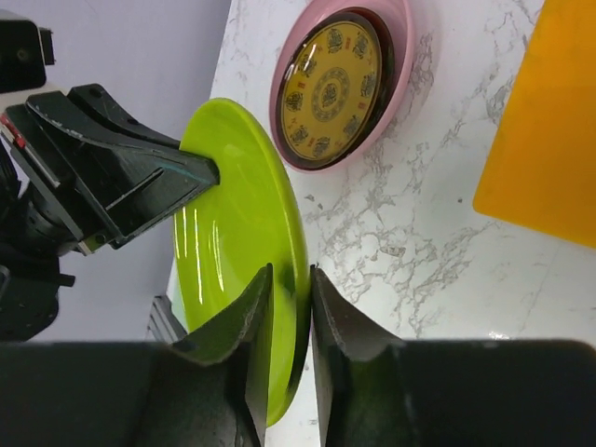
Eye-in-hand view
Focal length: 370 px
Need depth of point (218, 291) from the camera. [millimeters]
222
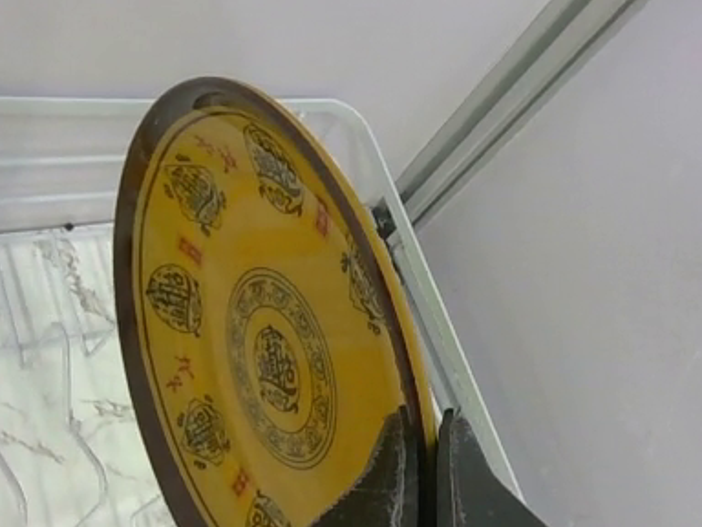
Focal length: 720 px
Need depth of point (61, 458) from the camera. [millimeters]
376
